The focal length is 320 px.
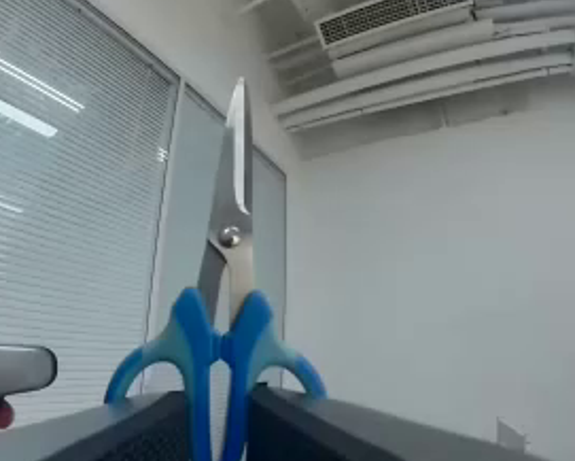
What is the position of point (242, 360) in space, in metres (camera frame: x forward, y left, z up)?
(0.094, 0.013, -0.040)

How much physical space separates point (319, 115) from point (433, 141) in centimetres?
79.0

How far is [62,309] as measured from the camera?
75.0 cm

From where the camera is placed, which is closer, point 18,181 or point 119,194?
point 18,181

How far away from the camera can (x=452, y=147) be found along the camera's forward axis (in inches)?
80.88

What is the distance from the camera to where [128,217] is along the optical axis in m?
0.995

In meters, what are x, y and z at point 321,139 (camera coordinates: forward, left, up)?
(2.526, -0.279, 0.716)

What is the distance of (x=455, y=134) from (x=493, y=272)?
3.004ft

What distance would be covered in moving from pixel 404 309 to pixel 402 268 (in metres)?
0.244

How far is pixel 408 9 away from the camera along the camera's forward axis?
151.4cm

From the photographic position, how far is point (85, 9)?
878 mm

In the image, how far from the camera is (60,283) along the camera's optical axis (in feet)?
2.476

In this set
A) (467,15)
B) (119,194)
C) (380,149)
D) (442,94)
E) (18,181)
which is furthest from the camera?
(380,149)

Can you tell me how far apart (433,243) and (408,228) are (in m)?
0.183

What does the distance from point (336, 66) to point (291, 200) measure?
0.905m

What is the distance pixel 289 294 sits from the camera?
2.048 meters

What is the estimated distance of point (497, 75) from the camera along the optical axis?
171.8 cm

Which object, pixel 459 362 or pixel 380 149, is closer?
pixel 459 362

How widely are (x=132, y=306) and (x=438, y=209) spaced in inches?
71.93

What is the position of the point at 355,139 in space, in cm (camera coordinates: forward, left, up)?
(239.9, -51.8, 67.6)

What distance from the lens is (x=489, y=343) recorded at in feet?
5.435

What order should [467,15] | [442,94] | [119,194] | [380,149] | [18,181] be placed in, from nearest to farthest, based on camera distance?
[18,181] → [119,194] → [467,15] → [442,94] → [380,149]

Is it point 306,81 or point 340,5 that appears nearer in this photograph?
point 340,5
